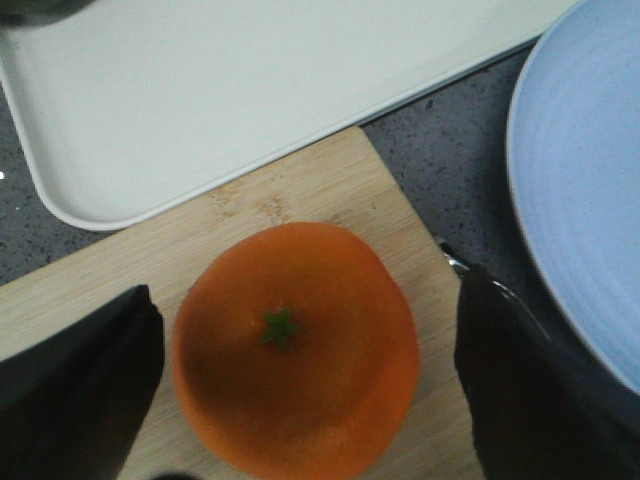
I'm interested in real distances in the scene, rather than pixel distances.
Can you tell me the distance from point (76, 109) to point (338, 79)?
125 millimetres

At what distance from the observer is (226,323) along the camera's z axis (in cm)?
12.8

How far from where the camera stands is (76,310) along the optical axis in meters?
0.184

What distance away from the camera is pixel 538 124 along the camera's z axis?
0.211 metres

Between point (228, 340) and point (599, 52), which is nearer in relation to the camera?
point (228, 340)

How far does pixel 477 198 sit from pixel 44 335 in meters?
0.181

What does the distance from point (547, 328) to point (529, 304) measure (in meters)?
0.011

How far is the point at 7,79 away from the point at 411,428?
0.229 metres

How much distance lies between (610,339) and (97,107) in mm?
240

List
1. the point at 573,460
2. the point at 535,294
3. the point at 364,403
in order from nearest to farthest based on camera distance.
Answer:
1. the point at 573,460
2. the point at 364,403
3. the point at 535,294

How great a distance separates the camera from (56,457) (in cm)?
7.3

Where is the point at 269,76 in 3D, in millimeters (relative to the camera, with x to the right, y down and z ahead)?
(-25, -68, 238)

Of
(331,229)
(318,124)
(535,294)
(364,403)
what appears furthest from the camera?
(318,124)

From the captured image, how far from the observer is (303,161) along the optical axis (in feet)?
0.677

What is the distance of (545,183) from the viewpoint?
206 mm

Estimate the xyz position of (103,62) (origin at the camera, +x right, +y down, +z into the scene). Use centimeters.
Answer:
(-10.7, -7.6, 24.3)

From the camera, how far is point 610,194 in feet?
0.692

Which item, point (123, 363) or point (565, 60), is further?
point (565, 60)

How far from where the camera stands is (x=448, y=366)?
17.5 cm

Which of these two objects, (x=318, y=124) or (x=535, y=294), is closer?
(x=535, y=294)

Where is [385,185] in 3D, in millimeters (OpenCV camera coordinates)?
(27, -13, 201)

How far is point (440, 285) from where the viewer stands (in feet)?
0.609

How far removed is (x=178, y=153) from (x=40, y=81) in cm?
8.2
